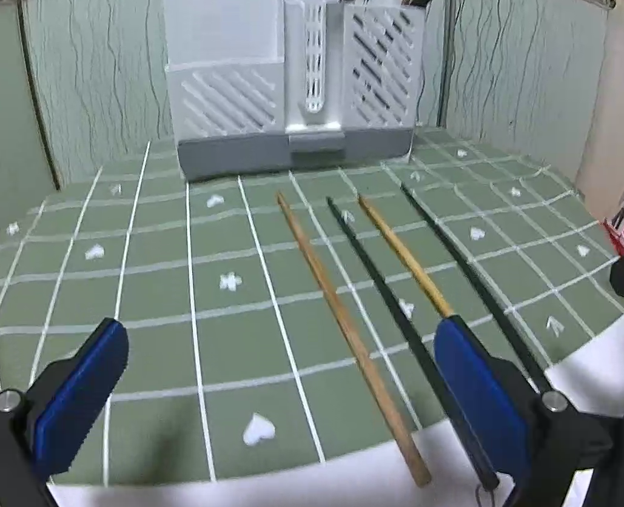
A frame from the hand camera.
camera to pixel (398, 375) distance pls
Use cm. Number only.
18.4
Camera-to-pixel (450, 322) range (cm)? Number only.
10.7
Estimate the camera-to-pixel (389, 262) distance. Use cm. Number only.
25.1
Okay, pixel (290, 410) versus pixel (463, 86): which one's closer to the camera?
pixel (290, 410)
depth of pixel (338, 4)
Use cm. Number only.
26.6
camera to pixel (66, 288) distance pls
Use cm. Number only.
21.3
